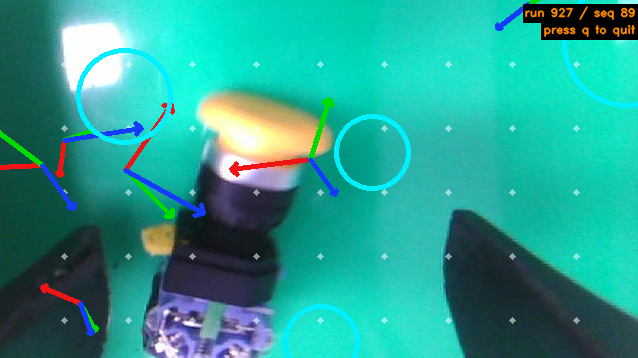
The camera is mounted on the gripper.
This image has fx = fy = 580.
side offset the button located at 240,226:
left 1.1 cm
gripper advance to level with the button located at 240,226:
3.5 cm
